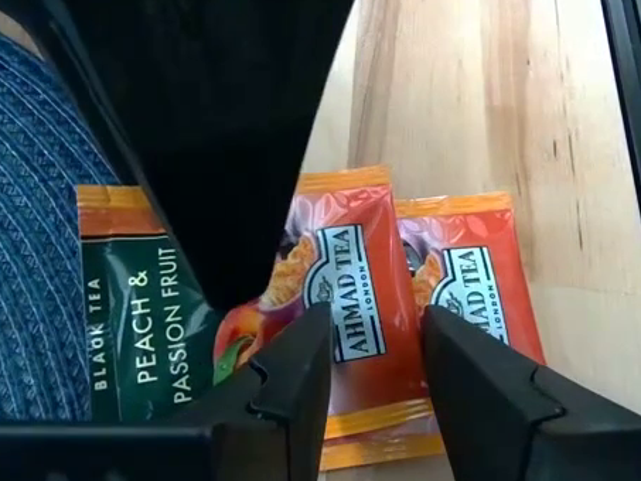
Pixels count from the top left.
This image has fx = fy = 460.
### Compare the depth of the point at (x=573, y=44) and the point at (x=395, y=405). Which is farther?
the point at (x=573, y=44)

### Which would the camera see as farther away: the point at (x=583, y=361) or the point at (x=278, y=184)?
the point at (x=583, y=361)

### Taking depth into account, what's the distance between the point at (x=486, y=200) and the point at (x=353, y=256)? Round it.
4 cm

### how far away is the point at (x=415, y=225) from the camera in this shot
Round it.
11 cm

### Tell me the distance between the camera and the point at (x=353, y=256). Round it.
10 cm

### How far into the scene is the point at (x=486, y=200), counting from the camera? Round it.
11 cm

